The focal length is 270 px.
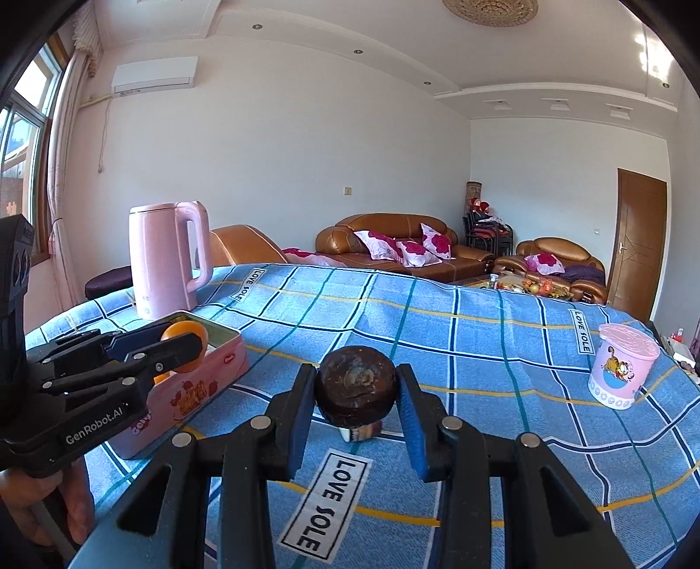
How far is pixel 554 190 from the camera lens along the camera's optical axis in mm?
2899

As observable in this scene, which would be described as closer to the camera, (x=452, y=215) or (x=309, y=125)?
(x=309, y=125)

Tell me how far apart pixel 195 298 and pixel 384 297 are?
373mm

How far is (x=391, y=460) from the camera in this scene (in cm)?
18.8

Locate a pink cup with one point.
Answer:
[624, 366]

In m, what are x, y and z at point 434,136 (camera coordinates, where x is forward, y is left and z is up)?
(3.309, -1.207, 2.437)

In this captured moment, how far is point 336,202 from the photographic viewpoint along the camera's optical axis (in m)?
2.738

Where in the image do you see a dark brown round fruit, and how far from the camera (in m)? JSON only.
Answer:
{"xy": [355, 388], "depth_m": 0.102}

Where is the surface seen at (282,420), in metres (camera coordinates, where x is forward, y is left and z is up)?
(0.079, 0.023, -0.039)

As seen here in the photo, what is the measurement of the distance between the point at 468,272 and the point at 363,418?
3.036 metres

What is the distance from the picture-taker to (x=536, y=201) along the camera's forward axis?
3.189 meters

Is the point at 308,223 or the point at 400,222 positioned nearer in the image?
the point at 308,223

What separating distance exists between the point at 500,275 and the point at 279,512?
3125 mm

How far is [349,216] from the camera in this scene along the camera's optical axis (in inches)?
113.33

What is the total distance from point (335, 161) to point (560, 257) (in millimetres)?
3042

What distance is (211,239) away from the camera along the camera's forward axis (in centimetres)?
132.4

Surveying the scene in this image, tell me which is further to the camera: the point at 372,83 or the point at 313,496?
the point at 372,83

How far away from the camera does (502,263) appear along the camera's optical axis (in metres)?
2.974

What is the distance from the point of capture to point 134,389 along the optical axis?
0.279 feet
